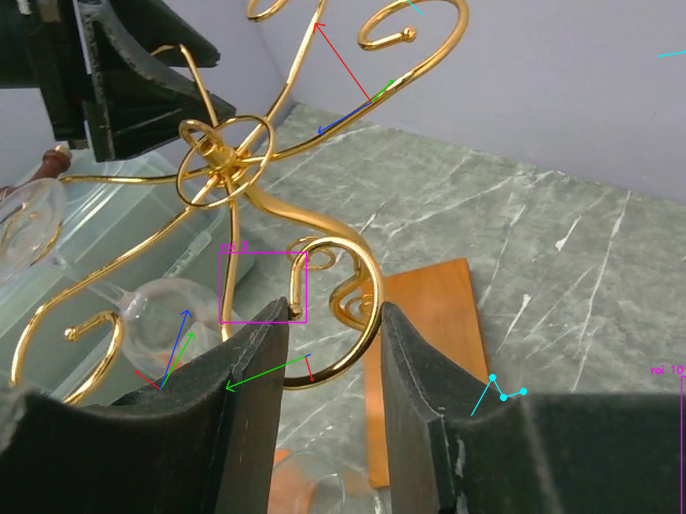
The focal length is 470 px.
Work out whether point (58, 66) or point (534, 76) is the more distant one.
Point (534, 76) is further away.
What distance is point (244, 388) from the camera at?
Roughly 8.9 cm.
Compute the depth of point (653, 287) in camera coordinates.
42.6 cm or so.
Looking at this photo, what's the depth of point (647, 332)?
40.8 cm, roughly.
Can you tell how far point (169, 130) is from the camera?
27.5 cm from the camera.
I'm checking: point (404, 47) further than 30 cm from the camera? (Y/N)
Y
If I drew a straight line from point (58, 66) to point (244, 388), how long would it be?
My estimate is 20.5 cm.
